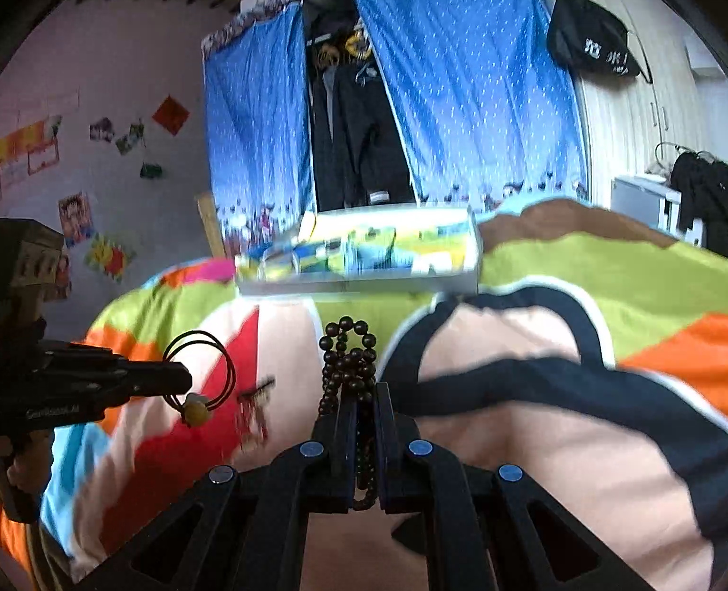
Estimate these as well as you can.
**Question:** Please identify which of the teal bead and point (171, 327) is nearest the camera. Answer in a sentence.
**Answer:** I don't see any teal bead in this image.

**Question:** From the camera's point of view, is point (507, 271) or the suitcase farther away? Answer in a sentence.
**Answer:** The camera can't see the suitcase from here.

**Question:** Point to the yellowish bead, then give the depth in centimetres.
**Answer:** (196, 410), 16 centimetres

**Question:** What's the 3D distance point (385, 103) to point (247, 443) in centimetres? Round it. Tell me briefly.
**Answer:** Straight-line distance, point (385, 103) to point (247, 443): 116 centimetres.

